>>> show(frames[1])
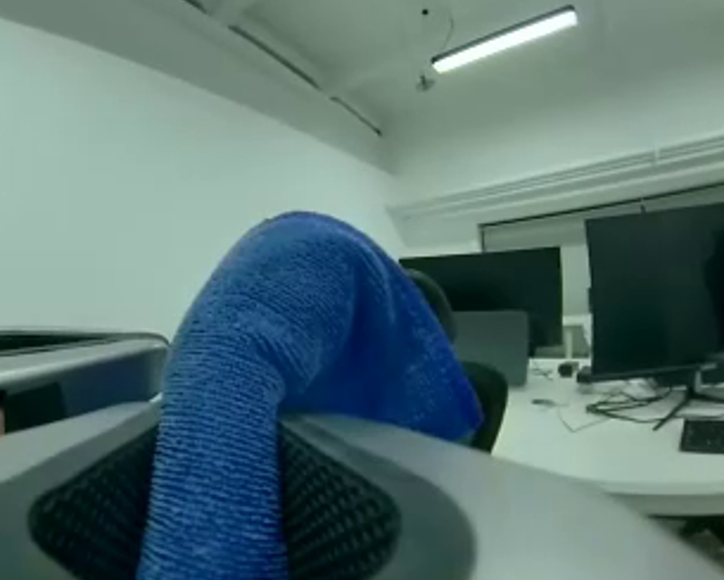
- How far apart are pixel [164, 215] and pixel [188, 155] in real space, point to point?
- Around 0.45 m, point to point.
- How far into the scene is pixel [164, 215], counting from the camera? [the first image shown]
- 1.79 m, roughly.
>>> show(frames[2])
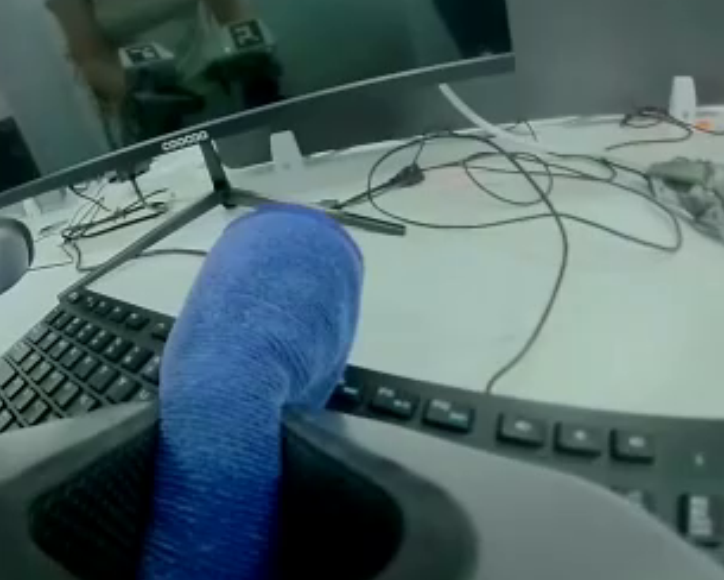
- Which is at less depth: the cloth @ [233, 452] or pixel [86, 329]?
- The cloth @ [233, 452].
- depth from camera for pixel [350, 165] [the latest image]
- The depth is 0.45 m.
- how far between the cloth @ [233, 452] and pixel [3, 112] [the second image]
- Best guess: 0.39 m.
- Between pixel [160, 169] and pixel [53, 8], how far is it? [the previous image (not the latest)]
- Approximately 1.29 m.
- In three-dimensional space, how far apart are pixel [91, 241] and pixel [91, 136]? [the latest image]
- Close to 0.20 m.
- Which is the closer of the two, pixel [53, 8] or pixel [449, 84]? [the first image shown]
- It looks like pixel [53, 8] is nearer.
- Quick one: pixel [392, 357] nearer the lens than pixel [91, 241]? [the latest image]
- yes
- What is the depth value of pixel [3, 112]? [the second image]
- That's 0.20 m.
